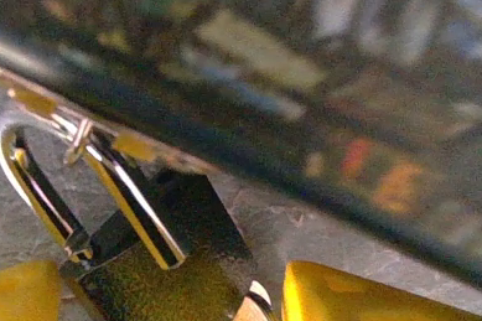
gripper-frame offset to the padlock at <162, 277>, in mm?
2mm to the left; 6mm up; 4mm back
